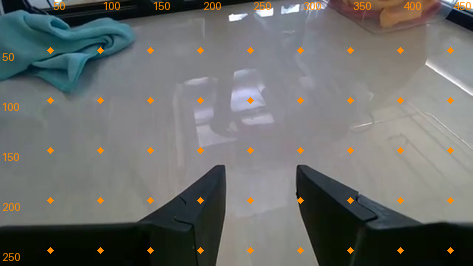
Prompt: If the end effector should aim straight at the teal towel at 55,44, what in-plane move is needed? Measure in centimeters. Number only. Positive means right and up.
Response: -27.6, 5.6

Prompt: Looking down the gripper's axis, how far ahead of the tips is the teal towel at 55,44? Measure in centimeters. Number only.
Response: 26.6

